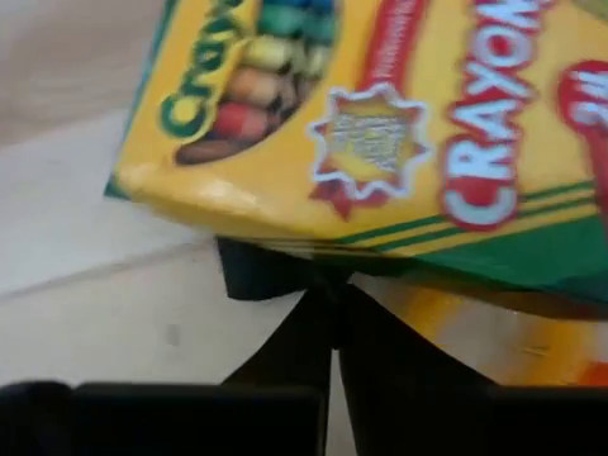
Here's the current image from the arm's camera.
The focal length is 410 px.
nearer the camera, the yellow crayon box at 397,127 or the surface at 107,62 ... yellow crayon box at 397,127
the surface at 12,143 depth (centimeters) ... 12
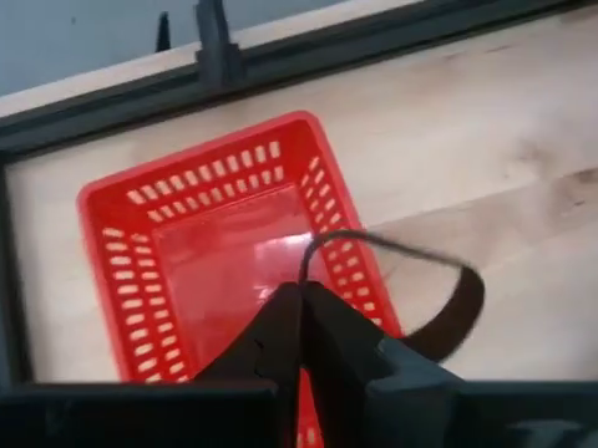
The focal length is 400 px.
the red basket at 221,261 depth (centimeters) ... 22
